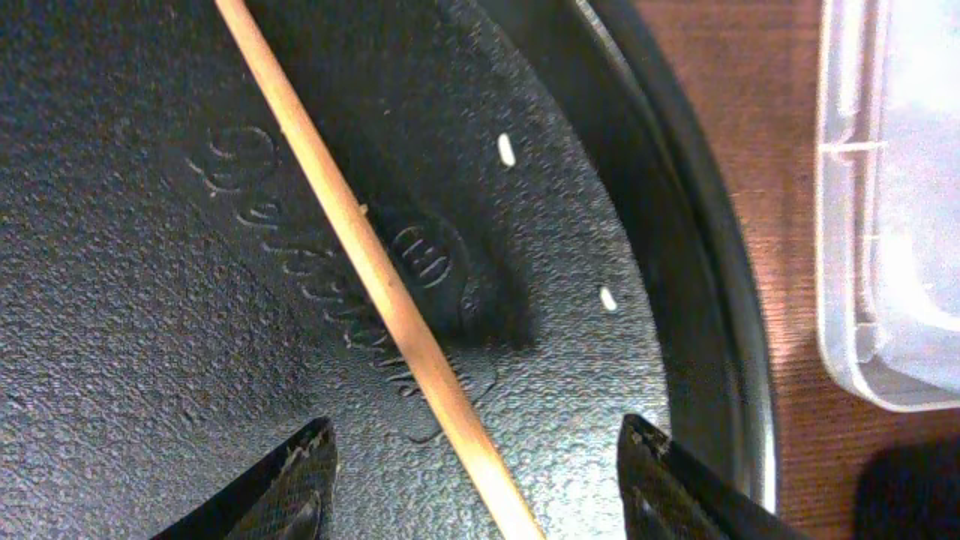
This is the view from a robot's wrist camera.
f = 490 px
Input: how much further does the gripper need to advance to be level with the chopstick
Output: 0.007 meters
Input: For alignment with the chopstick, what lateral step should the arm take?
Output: left 0.005 meters
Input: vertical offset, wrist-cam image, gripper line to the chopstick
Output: up 0.003 meters
